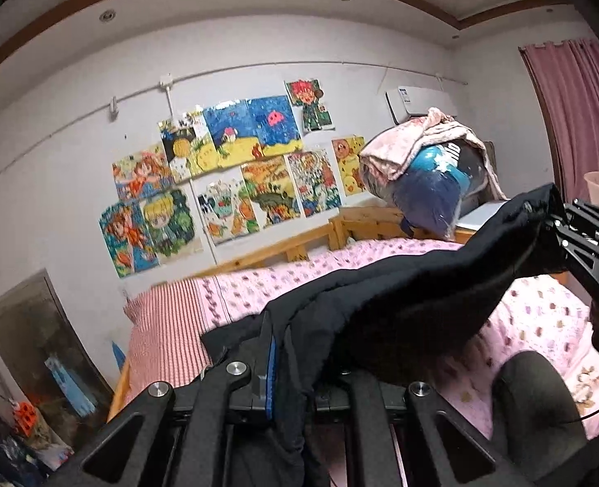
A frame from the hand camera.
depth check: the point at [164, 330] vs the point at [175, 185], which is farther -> the point at [175, 185]
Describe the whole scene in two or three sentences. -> A black garment is held up by grippers in front of a bed with pink patterned bedding and a wooden frame. Colorful drawings are stuck on the white wall behind the bed, and a pile of bags and cloth sits near the far side. A pink curtain hangs at the right.
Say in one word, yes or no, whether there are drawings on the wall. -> Yes
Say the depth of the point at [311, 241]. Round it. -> about 1.42m
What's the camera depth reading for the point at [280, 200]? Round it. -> about 1.37m
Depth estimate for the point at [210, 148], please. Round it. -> about 1.18m
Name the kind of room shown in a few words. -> A bedroom
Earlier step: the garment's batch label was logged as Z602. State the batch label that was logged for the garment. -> Z602
